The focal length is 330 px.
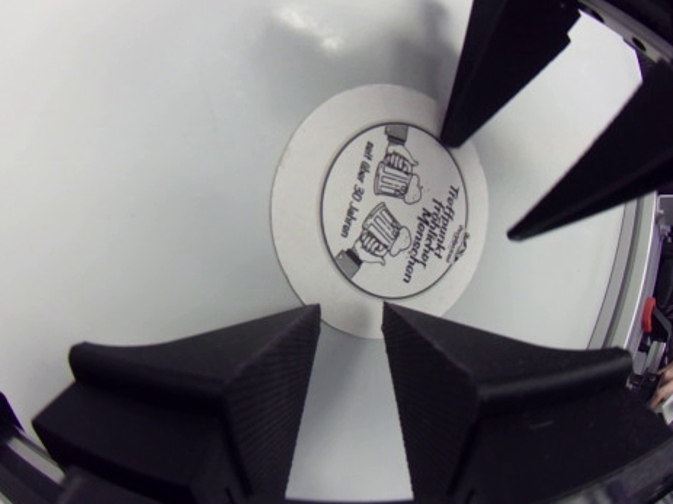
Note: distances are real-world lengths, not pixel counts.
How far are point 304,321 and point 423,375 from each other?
45mm

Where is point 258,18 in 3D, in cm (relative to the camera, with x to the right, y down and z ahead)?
(-3.0, -8.6, 9.8)

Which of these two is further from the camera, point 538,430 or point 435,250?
point 435,250

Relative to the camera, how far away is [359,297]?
0.126 meters

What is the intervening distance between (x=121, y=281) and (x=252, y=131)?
0.066m

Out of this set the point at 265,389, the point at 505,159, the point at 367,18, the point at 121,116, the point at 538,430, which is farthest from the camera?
the point at 505,159

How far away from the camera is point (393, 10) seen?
120 mm

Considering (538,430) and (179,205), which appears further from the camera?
(179,205)

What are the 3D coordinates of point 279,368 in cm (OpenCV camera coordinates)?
(-1.4, 2.8, 7.5)

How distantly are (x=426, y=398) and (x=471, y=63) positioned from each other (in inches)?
4.41

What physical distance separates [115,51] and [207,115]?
0.044m

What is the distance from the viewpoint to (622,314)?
215 mm

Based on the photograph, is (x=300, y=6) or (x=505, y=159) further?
(x=505, y=159)

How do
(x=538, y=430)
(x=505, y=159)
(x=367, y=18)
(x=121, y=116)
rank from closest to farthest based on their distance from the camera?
(x=538, y=430), (x=121, y=116), (x=367, y=18), (x=505, y=159)

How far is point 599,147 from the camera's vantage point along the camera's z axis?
0.208ft

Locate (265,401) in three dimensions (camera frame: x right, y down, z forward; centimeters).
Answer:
(-1.5, 3.1, 6.2)

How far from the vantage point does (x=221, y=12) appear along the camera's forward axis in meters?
0.092

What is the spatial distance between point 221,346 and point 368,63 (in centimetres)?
11.6

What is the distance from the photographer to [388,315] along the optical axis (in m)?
0.112

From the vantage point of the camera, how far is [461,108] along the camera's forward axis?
0.113m

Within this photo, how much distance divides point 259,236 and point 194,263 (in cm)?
2.4

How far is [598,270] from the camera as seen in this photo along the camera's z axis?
22.5 cm

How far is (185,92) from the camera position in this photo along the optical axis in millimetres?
92
